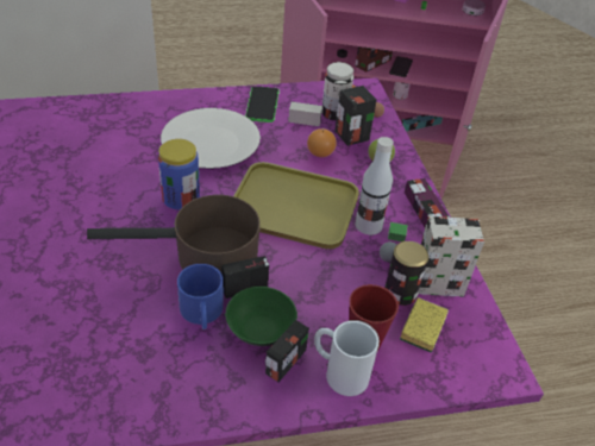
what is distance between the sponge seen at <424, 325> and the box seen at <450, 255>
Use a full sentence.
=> The distance from the sponge seen at <424, 325> to the box seen at <450, 255> is 14 centimeters.
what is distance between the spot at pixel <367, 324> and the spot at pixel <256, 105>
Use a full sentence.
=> The distance from the spot at pixel <367, 324> to the spot at pixel <256, 105> is 83 centimeters.
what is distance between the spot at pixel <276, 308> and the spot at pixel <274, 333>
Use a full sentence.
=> The distance from the spot at pixel <276, 308> to the spot at pixel <274, 333> is 5 centimeters.
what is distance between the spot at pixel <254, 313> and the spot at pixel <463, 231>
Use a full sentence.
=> The distance from the spot at pixel <254, 313> to the spot at pixel <463, 231> is 42 centimeters.
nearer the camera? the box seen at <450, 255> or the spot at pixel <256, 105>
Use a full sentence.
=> Comparing how far the box seen at <450, 255> and the spot at pixel <256, 105> are from the camera, the nearer is the box seen at <450, 255>.
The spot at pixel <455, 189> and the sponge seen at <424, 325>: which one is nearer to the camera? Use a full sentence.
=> Between the spot at pixel <455, 189> and the sponge seen at <424, 325>, the lens is nearest to the sponge seen at <424, 325>.
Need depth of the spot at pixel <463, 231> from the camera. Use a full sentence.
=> The range from the camera to the spot at pixel <463, 231> is 124 centimeters.
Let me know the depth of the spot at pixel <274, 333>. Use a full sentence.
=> The spot at pixel <274, 333> has a depth from the camera of 123 centimeters.
